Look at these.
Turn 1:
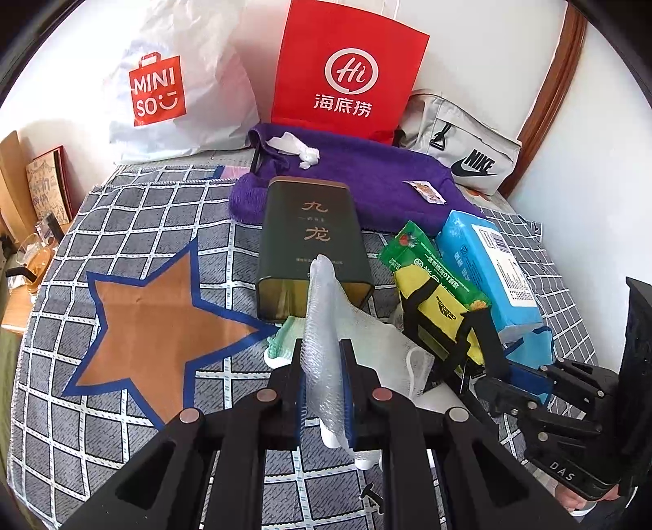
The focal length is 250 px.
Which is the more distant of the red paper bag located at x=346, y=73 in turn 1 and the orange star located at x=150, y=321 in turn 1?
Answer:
The red paper bag
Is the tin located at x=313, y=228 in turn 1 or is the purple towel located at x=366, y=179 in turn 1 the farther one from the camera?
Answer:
The purple towel
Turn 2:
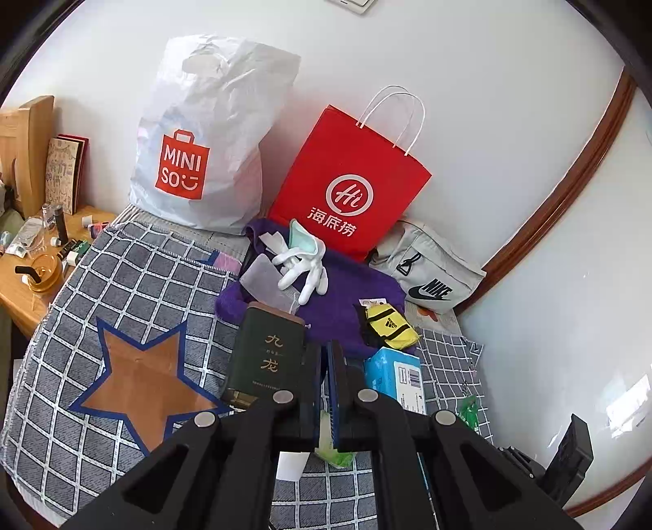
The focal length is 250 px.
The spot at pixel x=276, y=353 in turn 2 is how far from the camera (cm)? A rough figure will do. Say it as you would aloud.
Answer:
Twenty-seven centimetres
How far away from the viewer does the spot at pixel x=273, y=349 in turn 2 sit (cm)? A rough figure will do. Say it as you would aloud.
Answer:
Twenty-seven centimetres
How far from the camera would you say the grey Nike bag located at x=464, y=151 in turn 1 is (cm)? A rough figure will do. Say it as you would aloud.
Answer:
Thirty-nine centimetres
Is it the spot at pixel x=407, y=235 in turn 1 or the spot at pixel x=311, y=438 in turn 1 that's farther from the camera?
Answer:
The spot at pixel x=407, y=235 in turn 1
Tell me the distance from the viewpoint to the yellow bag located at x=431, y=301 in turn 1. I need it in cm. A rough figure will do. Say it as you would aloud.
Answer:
Eighteen centimetres
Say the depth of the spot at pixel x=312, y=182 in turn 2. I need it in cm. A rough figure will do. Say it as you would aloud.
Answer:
Forty-one centimetres
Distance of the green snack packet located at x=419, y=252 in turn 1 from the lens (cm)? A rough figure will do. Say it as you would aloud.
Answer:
Twenty-five centimetres
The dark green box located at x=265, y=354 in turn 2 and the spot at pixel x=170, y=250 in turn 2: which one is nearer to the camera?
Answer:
The dark green box located at x=265, y=354 in turn 2
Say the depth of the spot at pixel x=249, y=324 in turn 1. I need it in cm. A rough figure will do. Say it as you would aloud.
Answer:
Nineteen centimetres
